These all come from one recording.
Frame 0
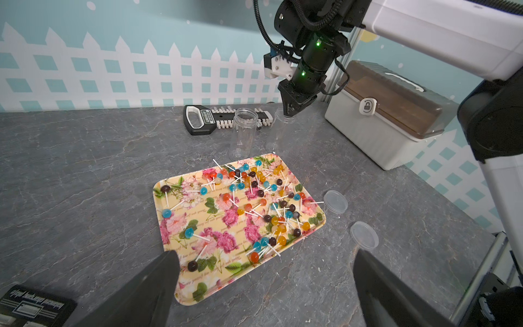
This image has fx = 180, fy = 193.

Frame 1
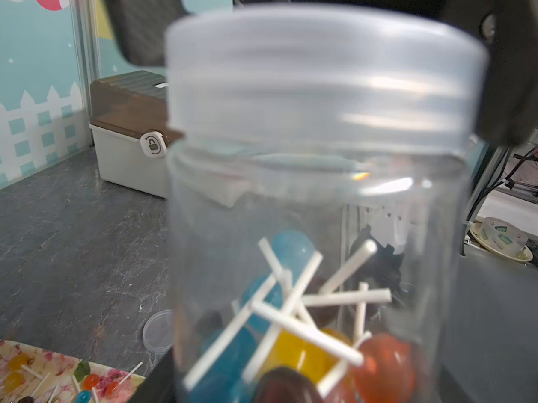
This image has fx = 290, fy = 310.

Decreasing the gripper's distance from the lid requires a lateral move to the left.
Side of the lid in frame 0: right.
